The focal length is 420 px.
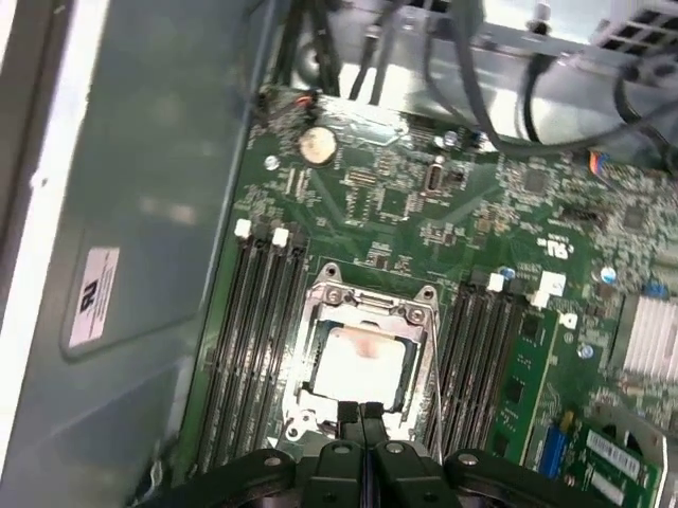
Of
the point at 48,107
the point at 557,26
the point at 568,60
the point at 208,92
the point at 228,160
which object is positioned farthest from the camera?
the point at 568,60

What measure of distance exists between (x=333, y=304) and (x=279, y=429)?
78 millimetres

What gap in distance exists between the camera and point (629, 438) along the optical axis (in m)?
0.186

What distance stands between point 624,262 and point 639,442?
0.099m

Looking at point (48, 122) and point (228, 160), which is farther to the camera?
point (228, 160)

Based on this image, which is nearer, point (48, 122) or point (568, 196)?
point (48, 122)

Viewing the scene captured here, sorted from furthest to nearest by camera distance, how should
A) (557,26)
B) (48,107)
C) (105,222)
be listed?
(557,26) → (105,222) → (48,107)

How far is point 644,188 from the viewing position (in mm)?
232

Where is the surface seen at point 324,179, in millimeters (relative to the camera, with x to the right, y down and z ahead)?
(-7, -45, 236)

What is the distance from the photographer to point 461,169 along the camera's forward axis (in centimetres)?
23.4

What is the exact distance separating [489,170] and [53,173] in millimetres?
208

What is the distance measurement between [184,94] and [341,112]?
104mm

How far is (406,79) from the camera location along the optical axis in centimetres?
24.9

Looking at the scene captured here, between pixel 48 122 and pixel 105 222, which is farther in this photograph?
pixel 105 222

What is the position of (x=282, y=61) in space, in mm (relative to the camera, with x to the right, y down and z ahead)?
(-32, -118, 250)

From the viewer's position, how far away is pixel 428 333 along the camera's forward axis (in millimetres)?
234

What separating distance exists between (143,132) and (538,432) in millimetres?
244

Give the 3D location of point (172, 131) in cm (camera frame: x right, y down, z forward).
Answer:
(-5.9, -4.5, 15.0)

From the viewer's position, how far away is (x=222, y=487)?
0.309 ft

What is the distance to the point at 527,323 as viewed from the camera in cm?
21.8

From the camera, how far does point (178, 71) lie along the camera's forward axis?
0.461 feet

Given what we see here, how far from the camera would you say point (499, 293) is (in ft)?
0.747

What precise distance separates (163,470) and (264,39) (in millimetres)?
243
